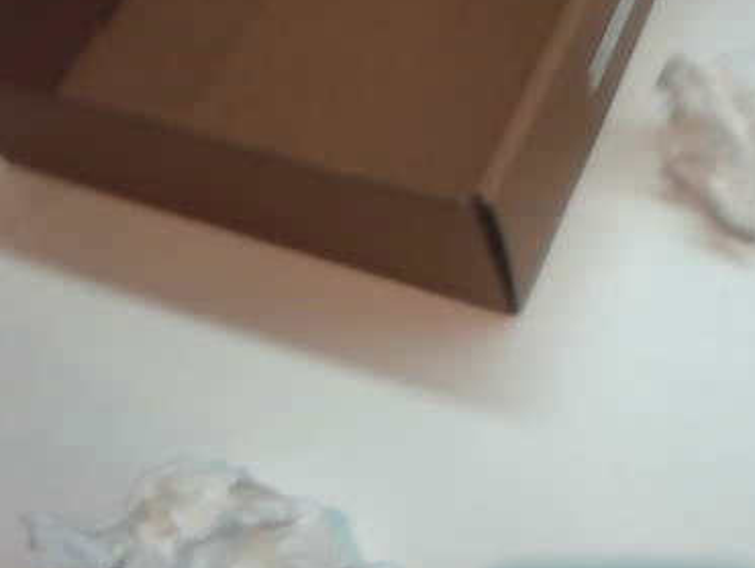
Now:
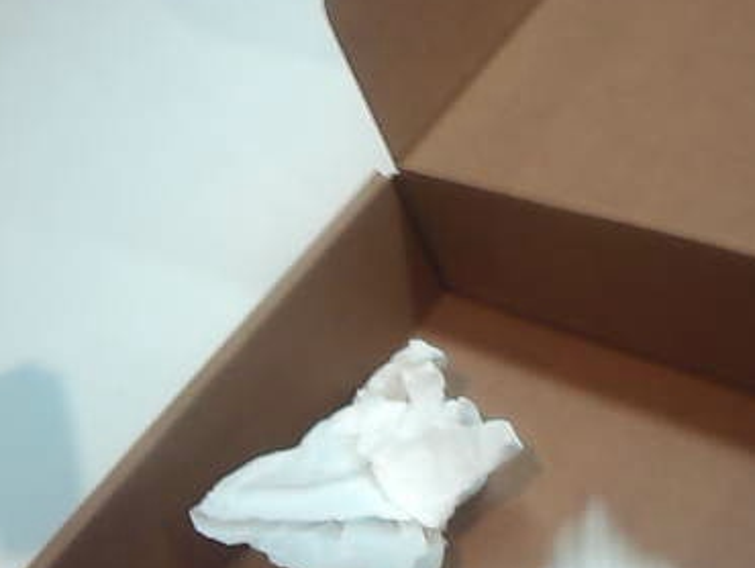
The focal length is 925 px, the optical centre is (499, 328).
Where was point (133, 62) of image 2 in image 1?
out of view
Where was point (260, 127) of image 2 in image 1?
out of view
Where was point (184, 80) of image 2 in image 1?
out of view
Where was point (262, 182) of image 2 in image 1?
out of view
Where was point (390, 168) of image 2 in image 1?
out of view
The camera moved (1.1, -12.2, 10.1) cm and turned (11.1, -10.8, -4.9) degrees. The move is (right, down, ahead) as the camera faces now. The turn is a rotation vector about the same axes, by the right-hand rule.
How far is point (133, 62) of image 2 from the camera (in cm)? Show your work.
In image 1: out of view, so can't triangulate
Depth ≈ 51.4 cm
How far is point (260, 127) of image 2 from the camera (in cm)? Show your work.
In image 1: out of view, so can't triangulate
Depth ≈ 44.1 cm
